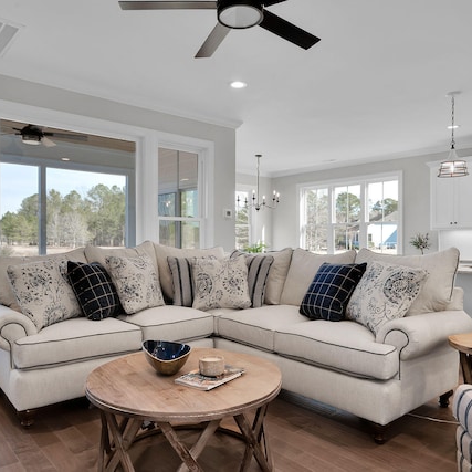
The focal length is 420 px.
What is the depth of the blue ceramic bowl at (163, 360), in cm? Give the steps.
Endpoints: (142, 349), (191, 349)
Physical size ≈ 23.5 cm
Size in pixels = 191 - 142 = 49 px
Depth = focal length × physical size / size in pixels = 420 × 23.5 / 49 = 201.4 cm
